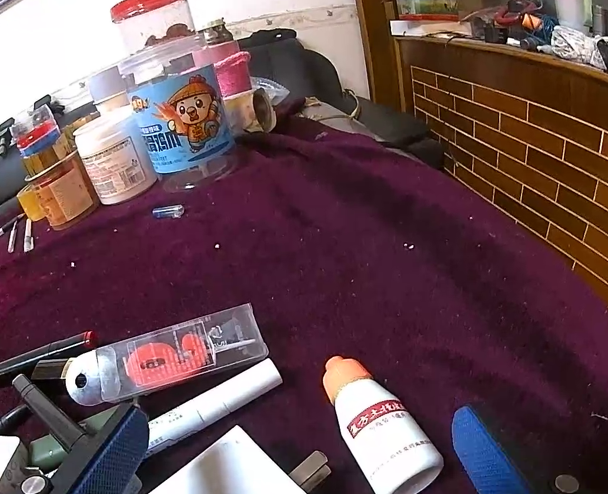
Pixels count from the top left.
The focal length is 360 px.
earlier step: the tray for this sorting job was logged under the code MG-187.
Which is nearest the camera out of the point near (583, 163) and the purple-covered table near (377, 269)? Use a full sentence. In the depth comparison of the point near (583, 163) and the purple-covered table near (377, 269), the closer one is the purple-covered table.
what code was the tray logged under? the tray was logged under MG-187.
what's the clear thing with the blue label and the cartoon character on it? a plastic jar
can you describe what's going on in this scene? a table covered in dark purple cloth has a white marker, a clear plastic case and a small white bottle near the front. plastic jars and containers are grouped at the back left, with dark seating behind them. on the right there's a brown brick-patterned surface with clutter on top.
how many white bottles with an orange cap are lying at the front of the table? just one
